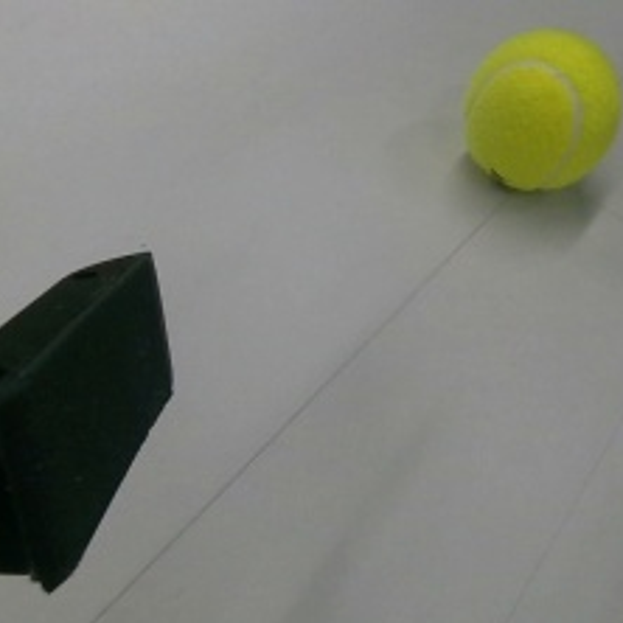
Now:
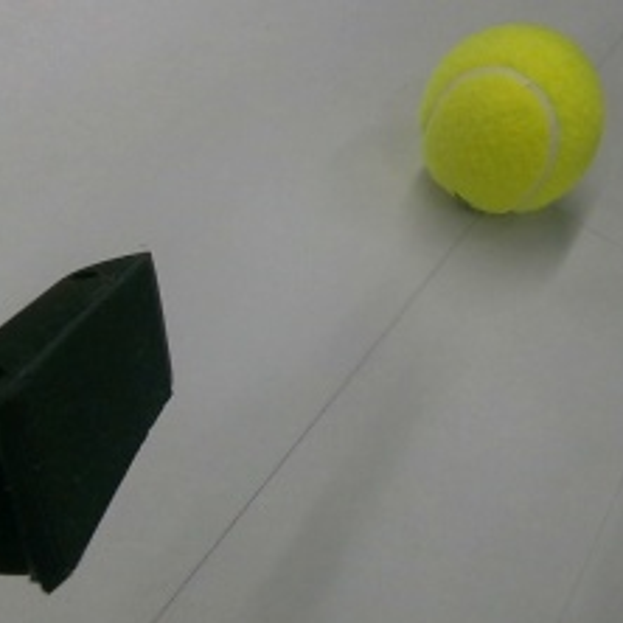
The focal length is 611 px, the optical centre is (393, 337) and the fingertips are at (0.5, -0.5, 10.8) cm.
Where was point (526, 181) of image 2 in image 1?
[552, 157]
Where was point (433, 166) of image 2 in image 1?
[473, 147]
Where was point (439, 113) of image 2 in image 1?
[481, 99]
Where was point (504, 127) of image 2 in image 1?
[535, 109]
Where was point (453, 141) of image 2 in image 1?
[491, 122]
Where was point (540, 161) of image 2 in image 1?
[564, 139]
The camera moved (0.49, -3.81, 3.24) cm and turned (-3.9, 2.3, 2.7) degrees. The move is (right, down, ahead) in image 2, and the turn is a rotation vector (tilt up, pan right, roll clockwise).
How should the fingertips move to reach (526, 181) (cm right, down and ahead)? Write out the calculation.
Same point in image 1: (552, 157)
Lens distortion: small
Corrected for the turn = (552, 157) rotated by (3.9, -2.3, -2.7) degrees = (520, 106)
Shift in y = 106 - 181 = -75 px
Pixels from centre = 106 - 337 = -231 px
Depth = (focal length * move down - pixels from centre * move ahead) / shift = (611 * (-3.81) - (-231) * 3.24) / (-75) = (-2327.91 - (-748.44)) / (-75) = -1579.47 / (-75) = 21.1 cm
Right of the camera = (x - centre x) * depth / focal length = (526 - 393) * 21.1 / 611 = 4.6 cm
Down from the camera = (y - centre y) * depth / focal length = (181 - 337) * 21.1 / 611 = -5.4 cm
Offset = (right, down, depth) - fingertips = (4.6, -5.4, 21.1) - (0.5, -0.5, 10.8) = (4.1, -4.9, 10.3) cm
Between the fingers? no
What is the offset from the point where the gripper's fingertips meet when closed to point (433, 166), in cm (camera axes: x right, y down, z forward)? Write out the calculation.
Same point in image 1: (473, 147)
Lens distortion: small
Corrected for the turn = (473, 147) rotated by (3.9, -2.3, -2.7) degrees = (440, 98)
Shift in y = 98 - 166 = -68 px
Pixels from centre = 98 - 337 = -239 px
Depth = (focal length * move down - pixels from centre * move ahead) / shift = (611 * (-3.81) - (-239) * 3.24) / (-68) = (-2327.91 - (-774.36)) / (-68) = -1553.55 / (-68) = 22.8 cm
Right of the camera = (x - centre x) * depth / focal length = (433 - 393) * 22.8 / 611 = 1.5 cm
Down from the camera = (y - centre y) * depth / focal length = (166 - 337) * 22.8 / 611 = -6.4 cm
Offset = (right, down, depth) - fingertips = (1.5, -6.4, 22.8) - (0.5, -0.5, 10.8) = (1.0, -5.9, 12.0) cm
Between the fingers? no
